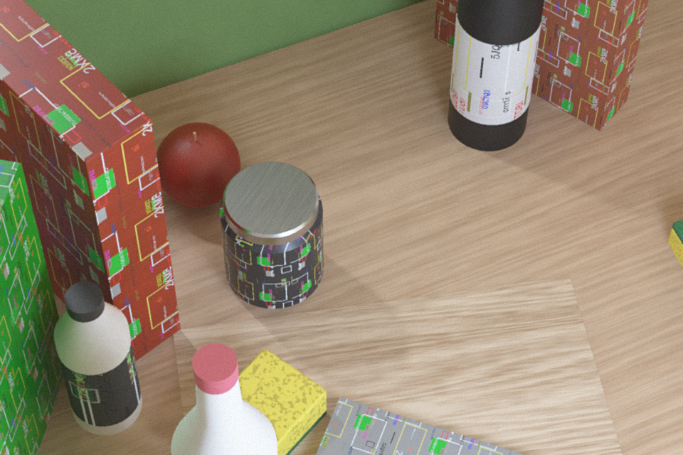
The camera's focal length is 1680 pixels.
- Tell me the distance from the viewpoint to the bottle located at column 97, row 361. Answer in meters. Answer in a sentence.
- Looking through the camera, the bottle located at column 97, row 361 is about 1.33 meters away.
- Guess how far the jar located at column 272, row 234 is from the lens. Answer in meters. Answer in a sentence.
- The distance from the camera to the jar located at column 272, row 234 is 1.41 meters.
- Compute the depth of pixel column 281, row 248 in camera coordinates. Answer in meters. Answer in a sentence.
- Pixel column 281, row 248 lies at roughly 1.42 meters from the camera.
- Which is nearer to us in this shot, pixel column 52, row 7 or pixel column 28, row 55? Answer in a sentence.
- From the camera's viewpoint, the closer of pixel column 52, row 7 and pixel column 28, row 55 is pixel column 28, row 55.
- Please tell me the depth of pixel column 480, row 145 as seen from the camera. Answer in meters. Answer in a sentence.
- Along the camera's viewing axis, pixel column 480, row 145 is 1.60 meters out.
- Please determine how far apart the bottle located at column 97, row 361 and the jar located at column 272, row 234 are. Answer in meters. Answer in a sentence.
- Taking depth into account, the bottle located at column 97, row 361 and the jar located at column 272, row 234 are 0.19 meters apart.
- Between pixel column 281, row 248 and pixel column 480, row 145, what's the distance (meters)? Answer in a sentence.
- A string stretched from pixel column 281, row 248 to pixel column 480, row 145 would measure 0.27 meters.
